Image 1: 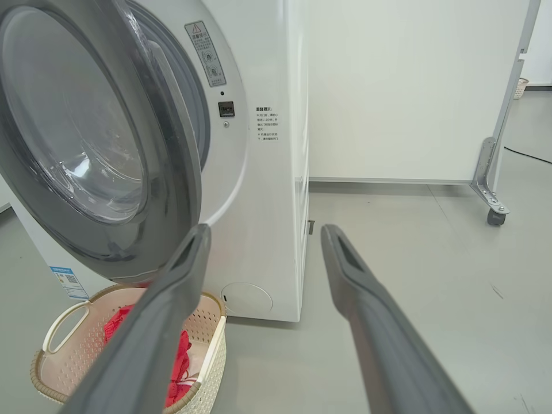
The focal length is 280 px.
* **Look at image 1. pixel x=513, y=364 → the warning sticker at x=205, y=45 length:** 75 centimetres.
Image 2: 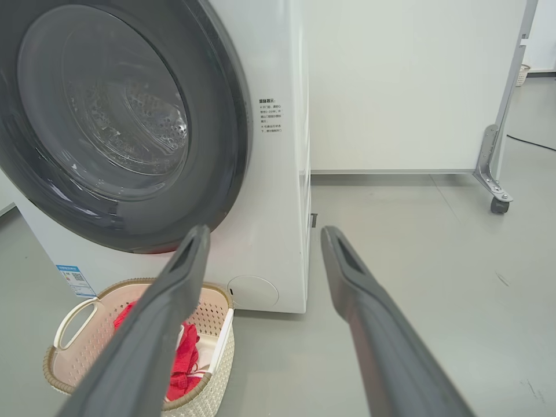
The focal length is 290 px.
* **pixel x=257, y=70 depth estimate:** 37 centimetres.
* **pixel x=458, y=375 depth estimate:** 50 centimetres.
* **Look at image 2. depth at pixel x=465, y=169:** 101 centimetres.
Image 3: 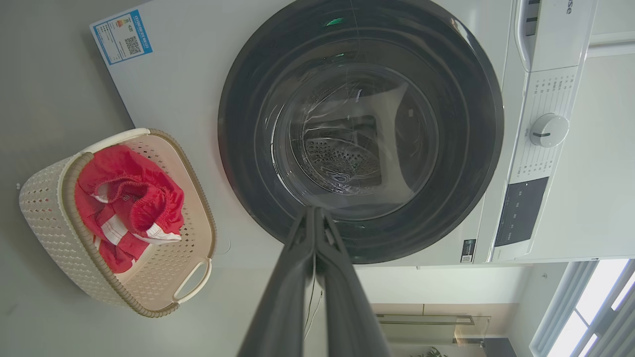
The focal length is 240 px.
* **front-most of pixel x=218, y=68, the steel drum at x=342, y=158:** Pixel x=218, y=68.
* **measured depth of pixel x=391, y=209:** 47 centimetres.
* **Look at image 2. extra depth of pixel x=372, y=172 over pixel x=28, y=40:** 67 centimetres.
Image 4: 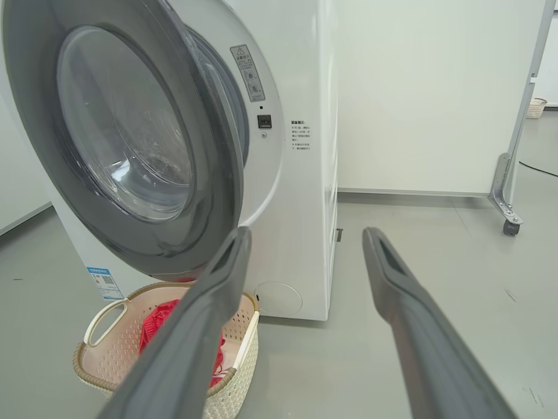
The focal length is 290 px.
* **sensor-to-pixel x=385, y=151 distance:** 100 centimetres.
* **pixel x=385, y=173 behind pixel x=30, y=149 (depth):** 49 centimetres.
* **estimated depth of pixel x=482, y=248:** 84 centimetres.
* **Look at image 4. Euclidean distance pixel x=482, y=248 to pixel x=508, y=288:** 18 centimetres.
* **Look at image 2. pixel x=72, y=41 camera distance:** 40 centimetres.
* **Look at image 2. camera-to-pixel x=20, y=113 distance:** 44 centimetres.
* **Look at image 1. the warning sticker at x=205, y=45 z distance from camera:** 37 centimetres.
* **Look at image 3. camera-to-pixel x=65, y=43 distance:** 38 centimetres.
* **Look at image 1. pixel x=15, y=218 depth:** 109 centimetres.
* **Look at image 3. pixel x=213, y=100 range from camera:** 41 centimetres.
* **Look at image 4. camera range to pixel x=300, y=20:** 38 centimetres.
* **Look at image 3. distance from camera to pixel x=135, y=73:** 39 centimetres.
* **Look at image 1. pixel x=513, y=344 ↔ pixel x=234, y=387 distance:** 55 centimetres.
